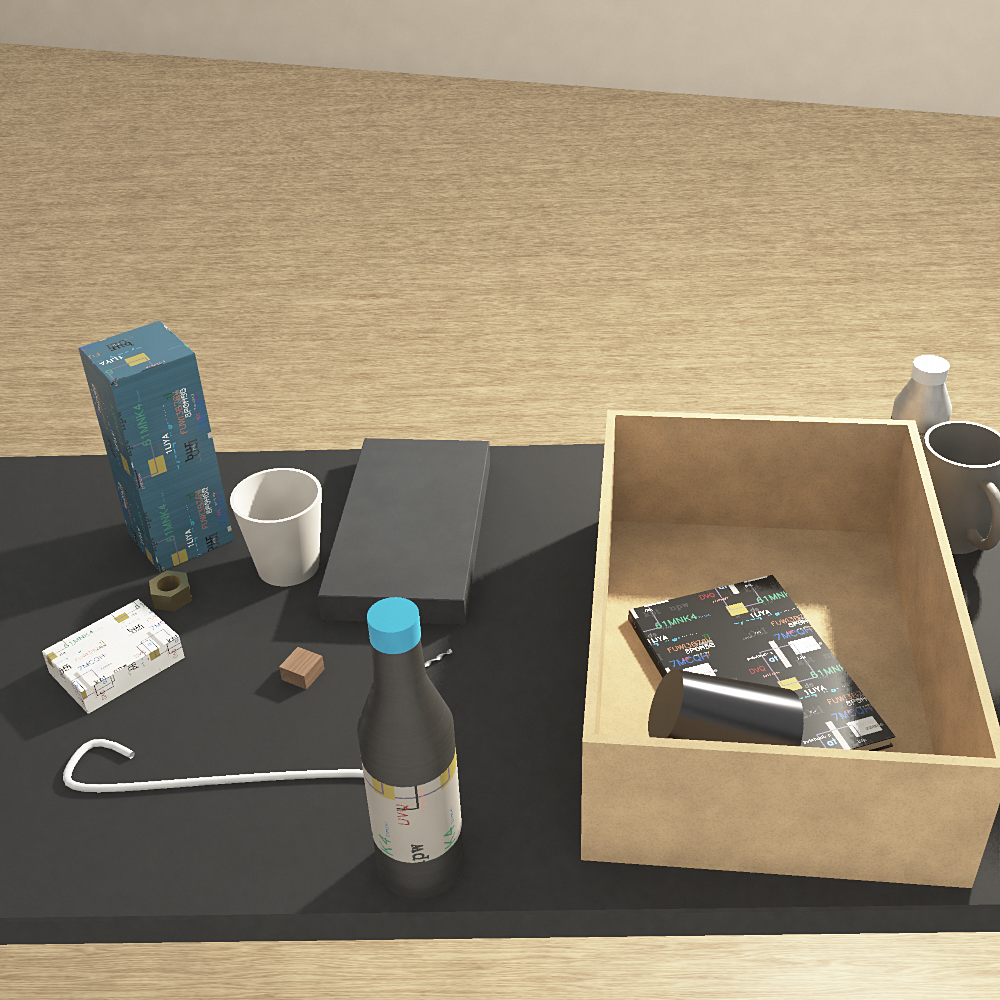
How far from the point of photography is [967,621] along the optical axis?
860mm

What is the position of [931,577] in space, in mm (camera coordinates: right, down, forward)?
(327, 59, 946)

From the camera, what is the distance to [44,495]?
1.213m

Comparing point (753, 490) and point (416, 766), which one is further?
point (753, 490)

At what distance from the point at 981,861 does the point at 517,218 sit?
2.631 m

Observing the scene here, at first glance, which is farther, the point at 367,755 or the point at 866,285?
the point at 866,285

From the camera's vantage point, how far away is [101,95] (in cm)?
412.8

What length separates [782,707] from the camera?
33.30 inches

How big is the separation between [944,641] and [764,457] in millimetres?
250

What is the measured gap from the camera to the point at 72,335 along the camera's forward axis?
284.8 centimetres

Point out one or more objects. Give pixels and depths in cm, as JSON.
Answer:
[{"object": "mug", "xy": [966, 484], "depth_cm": 105.5}, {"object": "block", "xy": [302, 668], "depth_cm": 99.2}]

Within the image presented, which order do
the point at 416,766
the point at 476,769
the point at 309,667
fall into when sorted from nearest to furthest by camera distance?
1. the point at 416,766
2. the point at 476,769
3. the point at 309,667

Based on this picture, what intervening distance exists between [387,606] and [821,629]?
1.472 ft

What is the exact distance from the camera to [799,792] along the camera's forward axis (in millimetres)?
791

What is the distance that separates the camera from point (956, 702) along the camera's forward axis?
860 mm

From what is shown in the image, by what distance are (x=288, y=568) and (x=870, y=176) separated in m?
2.788

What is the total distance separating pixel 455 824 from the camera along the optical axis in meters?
0.815

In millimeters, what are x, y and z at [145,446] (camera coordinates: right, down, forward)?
(-296, -45, 1041)
